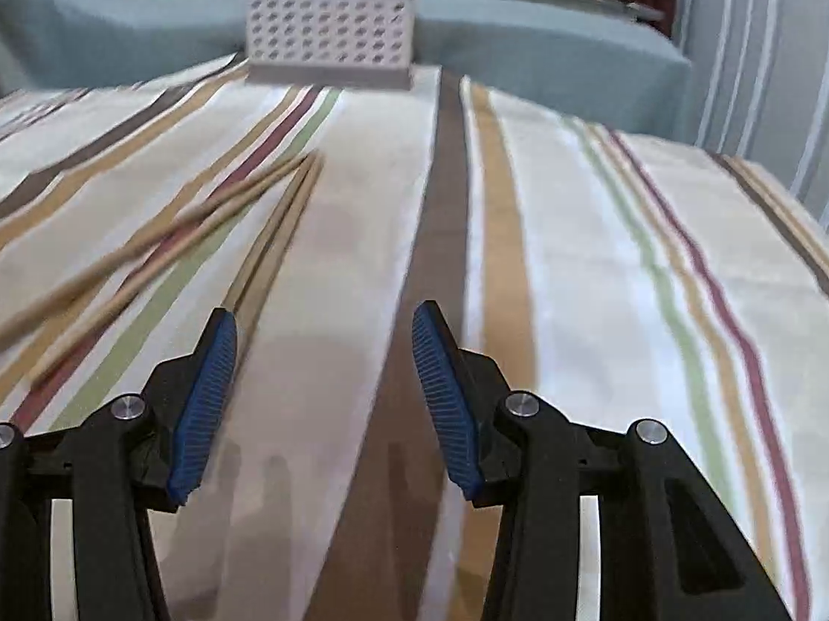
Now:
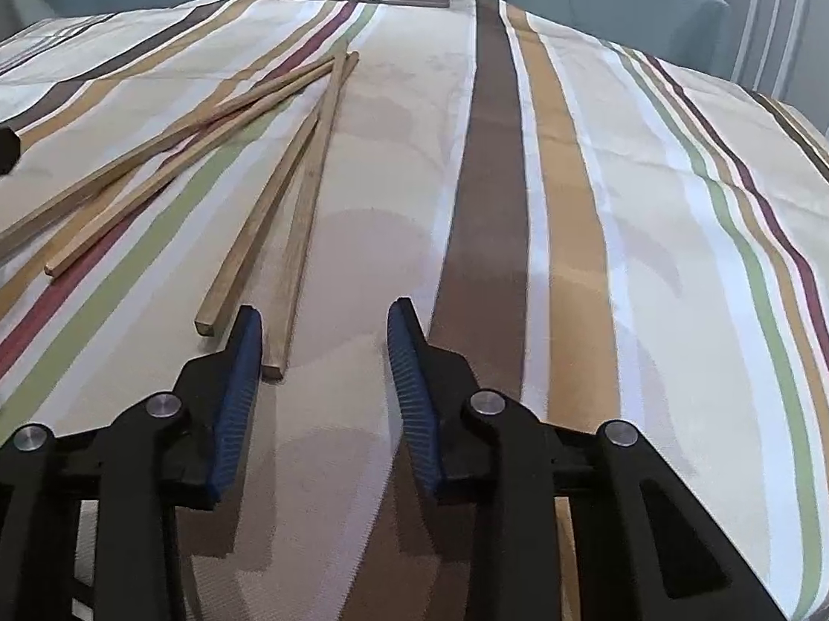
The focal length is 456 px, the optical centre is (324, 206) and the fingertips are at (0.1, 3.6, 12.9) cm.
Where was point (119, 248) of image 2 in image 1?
[86, 366]
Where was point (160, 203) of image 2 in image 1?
[124, 320]
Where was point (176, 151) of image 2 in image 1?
[140, 263]
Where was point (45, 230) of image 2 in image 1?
[19, 340]
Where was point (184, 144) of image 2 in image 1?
[147, 256]
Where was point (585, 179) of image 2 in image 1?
[526, 288]
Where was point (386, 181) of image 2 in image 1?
[330, 304]
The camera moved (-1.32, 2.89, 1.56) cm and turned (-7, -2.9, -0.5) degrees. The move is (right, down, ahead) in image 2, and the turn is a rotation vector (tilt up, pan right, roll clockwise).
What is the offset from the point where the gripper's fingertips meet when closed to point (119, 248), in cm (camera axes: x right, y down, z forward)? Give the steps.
Same point in image 1: (86, 366)
Lens distortion: too large to triangulate
Depth ≈ 16.1 cm
Right of the camera ≈ -7.8 cm
Down from the camera ≈ 1.6 cm
From the fingertips = (right, down, depth) − fingertips = (-7.8, 1.6, 16.1) − (0.1, 3.6, 12.9) = (-7.9, -2.0, 3.2) cm
If I closed now, would that point be between the fingertips? no
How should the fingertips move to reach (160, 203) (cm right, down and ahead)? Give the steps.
Same point in image 1: (124, 320)
Lens distortion: too large to triangulate
Depth ≈ 18.2 cm
Right of the camera ≈ -6.8 cm
Down from the camera ≈ -0.2 cm
From the fingertips = (right, down, depth) − fingertips = (-6.8, -0.2, 18.2) − (0.1, 3.6, 12.9) = (-6.9, -3.8, 5.3) cm
If I closed now, would that point be between the fingertips? no
